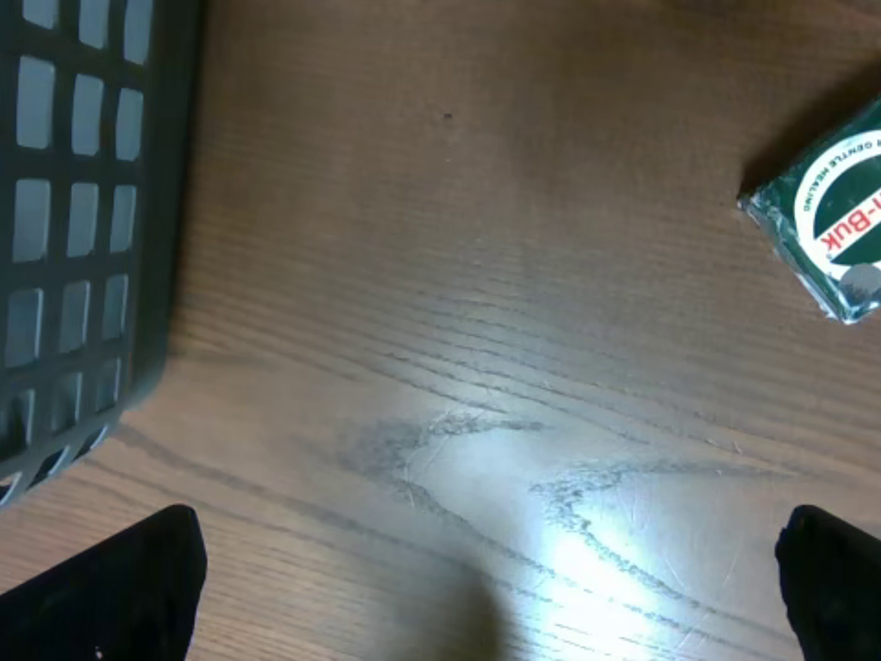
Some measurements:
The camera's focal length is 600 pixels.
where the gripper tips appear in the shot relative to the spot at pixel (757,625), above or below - above
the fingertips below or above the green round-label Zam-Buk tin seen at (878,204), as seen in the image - below
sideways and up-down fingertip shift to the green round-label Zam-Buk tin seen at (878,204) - 14 cm to the right, 2 cm up
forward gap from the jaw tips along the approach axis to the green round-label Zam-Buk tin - 14 cm
